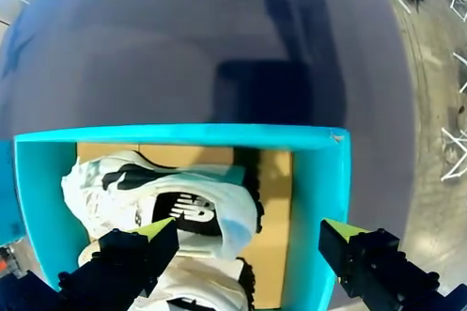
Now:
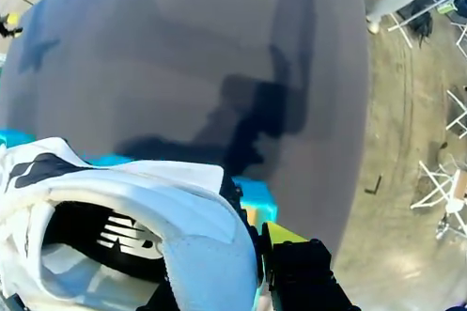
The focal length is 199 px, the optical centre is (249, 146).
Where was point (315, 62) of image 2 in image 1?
out of view
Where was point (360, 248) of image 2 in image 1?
hidden
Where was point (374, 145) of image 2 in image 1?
hidden
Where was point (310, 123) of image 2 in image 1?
[342, 46]
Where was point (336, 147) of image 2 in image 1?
[383, 76]
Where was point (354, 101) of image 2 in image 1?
[385, 23]
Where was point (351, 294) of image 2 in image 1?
hidden
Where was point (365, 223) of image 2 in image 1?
hidden
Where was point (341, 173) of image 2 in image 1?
[396, 113]
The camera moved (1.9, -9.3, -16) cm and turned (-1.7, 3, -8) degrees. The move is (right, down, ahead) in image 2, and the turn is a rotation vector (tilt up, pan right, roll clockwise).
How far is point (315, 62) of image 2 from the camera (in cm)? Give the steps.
In image 1: out of view, so can't triangulate
Depth by eye ≈ 41.1 cm
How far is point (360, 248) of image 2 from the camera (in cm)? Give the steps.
In image 1: hidden, so can't triangulate
Depth by eye ≈ 130.0 cm
